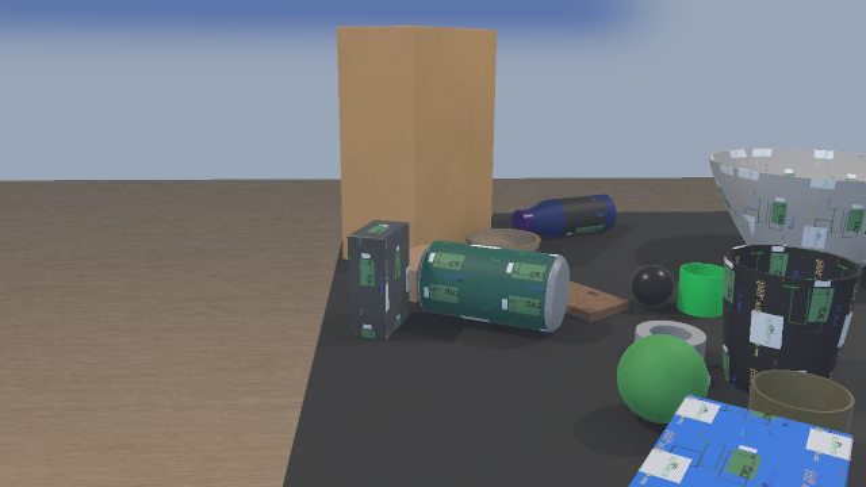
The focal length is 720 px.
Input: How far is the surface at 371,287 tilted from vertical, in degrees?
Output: 0
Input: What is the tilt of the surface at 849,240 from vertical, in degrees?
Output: 30
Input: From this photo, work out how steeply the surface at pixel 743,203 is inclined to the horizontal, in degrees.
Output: 62
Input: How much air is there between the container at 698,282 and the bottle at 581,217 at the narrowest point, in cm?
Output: 23.5
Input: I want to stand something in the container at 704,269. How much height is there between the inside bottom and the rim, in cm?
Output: 3.4
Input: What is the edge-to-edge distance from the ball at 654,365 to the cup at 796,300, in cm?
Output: 4.9
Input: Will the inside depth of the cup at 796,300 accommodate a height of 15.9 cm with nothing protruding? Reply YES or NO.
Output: NO
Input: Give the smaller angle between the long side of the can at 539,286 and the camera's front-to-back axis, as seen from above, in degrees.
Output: 66
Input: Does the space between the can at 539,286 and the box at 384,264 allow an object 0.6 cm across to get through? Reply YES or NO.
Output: YES
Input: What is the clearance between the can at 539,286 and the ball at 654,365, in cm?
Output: 10.5
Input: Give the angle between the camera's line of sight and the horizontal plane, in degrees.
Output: 15
